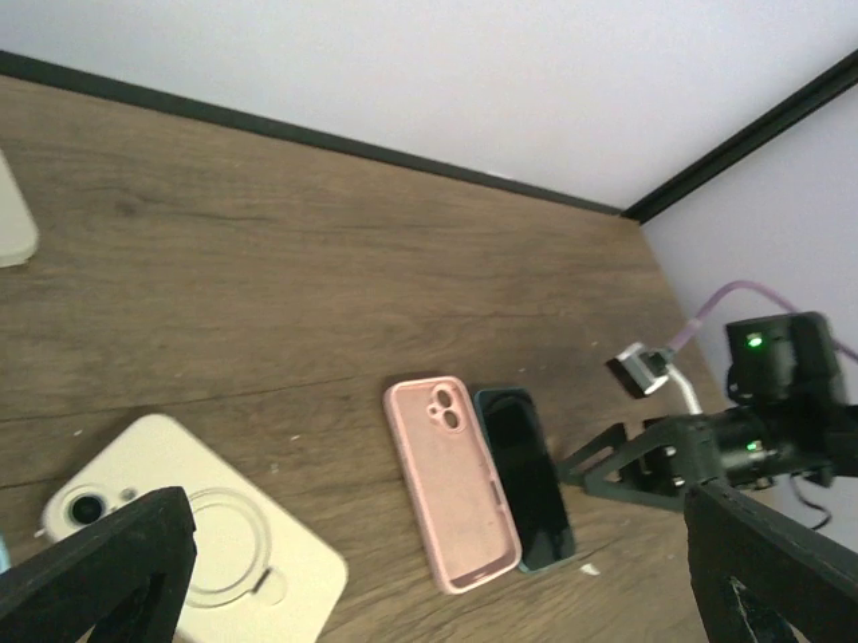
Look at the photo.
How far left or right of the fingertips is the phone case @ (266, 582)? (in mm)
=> left 91
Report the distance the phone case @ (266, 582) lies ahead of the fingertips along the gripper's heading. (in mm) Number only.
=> 125
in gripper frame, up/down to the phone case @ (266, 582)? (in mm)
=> down 172
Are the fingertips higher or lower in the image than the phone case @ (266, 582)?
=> higher
